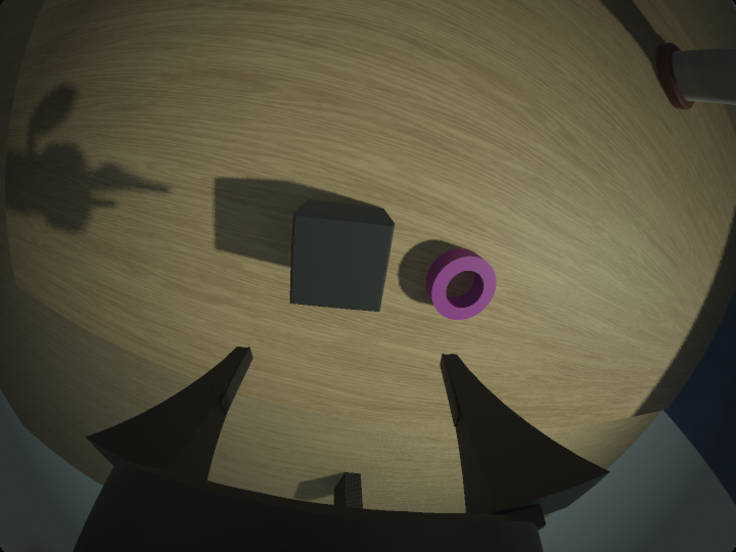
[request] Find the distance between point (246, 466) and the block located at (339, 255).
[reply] Roughly 1.901 meters in a straight line.
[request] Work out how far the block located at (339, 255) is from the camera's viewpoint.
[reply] I'd say 0.155 meters.
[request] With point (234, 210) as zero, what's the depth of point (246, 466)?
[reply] It's 1.212 meters farther away.
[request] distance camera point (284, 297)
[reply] I'd say 0.224 meters.
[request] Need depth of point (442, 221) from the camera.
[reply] Somewhere near 0.208 meters.
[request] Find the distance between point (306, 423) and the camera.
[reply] The depth is 1.230 meters.
